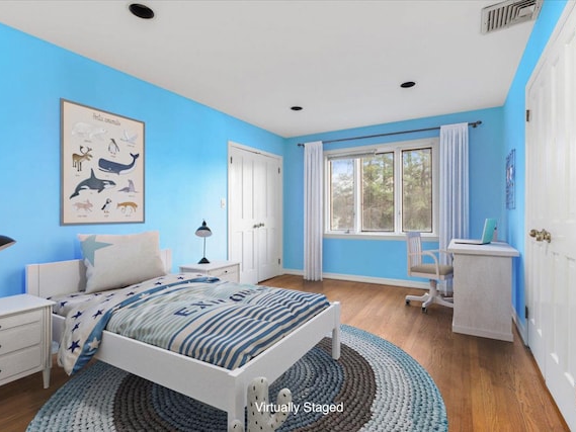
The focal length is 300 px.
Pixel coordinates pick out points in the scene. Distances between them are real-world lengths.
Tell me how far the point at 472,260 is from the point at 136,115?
3.57m

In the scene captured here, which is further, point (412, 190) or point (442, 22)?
point (412, 190)

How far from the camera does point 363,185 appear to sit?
16.2ft

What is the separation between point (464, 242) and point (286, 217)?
297 centimetres

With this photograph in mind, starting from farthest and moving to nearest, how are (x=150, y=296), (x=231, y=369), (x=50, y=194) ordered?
(x=50, y=194) > (x=150, y=296) > (x=231, y=369)

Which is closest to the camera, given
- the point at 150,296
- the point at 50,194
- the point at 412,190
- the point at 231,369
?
the point at 231,369

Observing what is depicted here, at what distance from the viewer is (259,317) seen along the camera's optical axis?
1735mm

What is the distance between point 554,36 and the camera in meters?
1.70

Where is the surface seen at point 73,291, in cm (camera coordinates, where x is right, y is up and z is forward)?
(-174, -62, 251)

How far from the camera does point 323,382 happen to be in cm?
193

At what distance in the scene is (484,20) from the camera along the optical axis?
2.13 meters

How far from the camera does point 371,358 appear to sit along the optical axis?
225 cm

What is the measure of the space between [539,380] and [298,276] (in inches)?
146

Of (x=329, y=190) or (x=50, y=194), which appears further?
(x=329, y=190)

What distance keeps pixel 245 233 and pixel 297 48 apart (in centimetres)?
278

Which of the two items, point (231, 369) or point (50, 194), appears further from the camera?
point (50, 194)

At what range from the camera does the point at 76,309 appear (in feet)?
6.80

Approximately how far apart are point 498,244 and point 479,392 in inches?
77.6

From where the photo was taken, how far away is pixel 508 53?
102 inches

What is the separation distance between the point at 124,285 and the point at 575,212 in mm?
3037

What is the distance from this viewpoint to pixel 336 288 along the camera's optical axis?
14.6 ft

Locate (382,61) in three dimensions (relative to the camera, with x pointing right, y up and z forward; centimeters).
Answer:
(87, 142, 272)

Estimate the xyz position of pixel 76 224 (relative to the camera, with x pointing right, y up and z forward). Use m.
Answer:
(-1.82, -0.07, 2.65)
